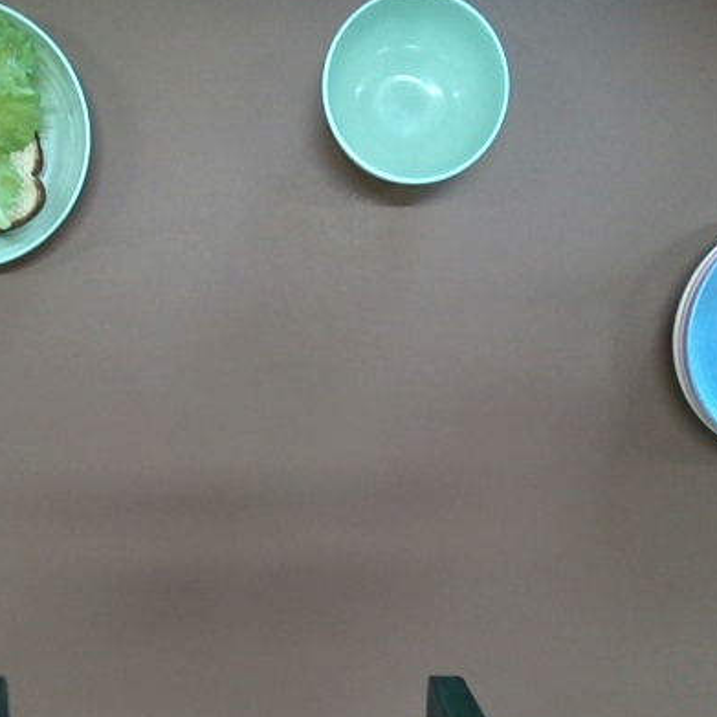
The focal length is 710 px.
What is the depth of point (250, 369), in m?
0.584
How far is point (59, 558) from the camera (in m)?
0.602
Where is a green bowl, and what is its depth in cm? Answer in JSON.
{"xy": [415, 66], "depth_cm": 54.2}
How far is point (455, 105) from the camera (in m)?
0.543
